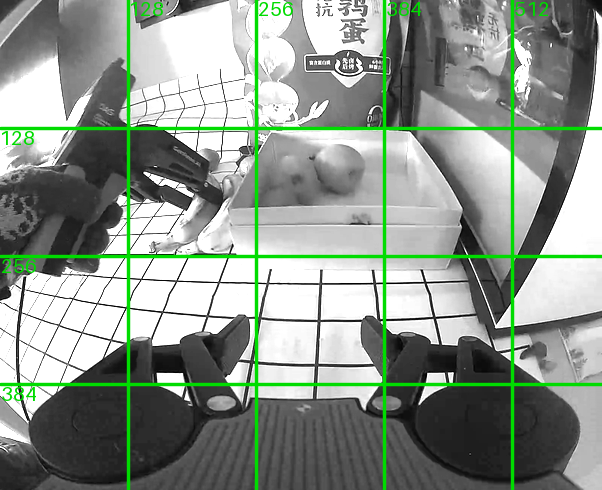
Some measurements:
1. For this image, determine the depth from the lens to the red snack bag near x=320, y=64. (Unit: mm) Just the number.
319
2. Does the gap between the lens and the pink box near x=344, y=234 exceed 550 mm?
no
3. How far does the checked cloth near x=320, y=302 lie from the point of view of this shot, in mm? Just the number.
230
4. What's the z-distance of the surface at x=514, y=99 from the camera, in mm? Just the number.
139
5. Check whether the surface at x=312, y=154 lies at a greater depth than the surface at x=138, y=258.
yes
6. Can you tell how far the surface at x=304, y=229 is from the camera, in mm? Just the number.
227
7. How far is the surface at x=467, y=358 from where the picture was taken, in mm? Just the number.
69
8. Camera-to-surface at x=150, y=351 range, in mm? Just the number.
72
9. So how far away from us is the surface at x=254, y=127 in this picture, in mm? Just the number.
433
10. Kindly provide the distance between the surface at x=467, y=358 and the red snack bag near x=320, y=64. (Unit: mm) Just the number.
383
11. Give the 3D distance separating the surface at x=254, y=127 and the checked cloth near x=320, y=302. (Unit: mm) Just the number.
339
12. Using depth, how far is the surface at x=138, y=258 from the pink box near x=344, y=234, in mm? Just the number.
237
